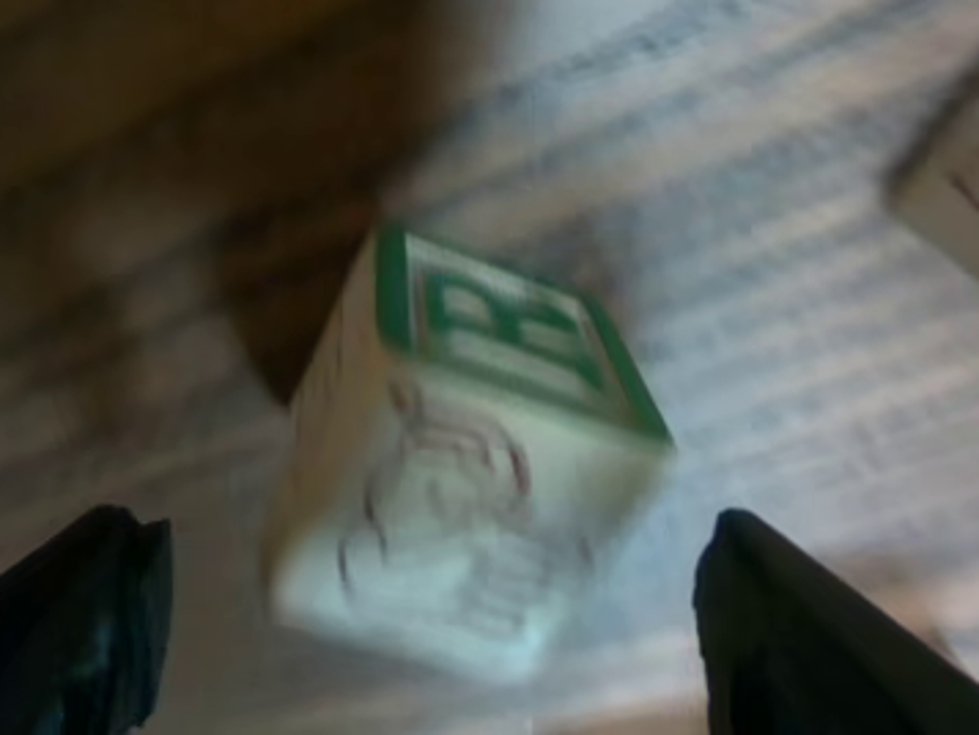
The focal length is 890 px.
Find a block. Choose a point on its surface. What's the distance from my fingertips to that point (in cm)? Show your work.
Where the fingertips would meet: at (393, 559), depth ≈ 9.5 cm
Block: at (484, 451), depth ≈ 7.7 cm
Ahead = object depth - fingertip depth = 7.7 - 9.5 = -1.8 cm
Right of the fingertips ≈ 0.8 cm
Down from the fingertips ≈ -1.6 cm
Distance = √(ahead² + right² + down²) = √((-1.8)² + 0.8² + (-1.6)²) = 2.5 cm
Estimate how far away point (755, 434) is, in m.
0.12
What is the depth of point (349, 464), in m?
0.08
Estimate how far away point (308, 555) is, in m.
0.08
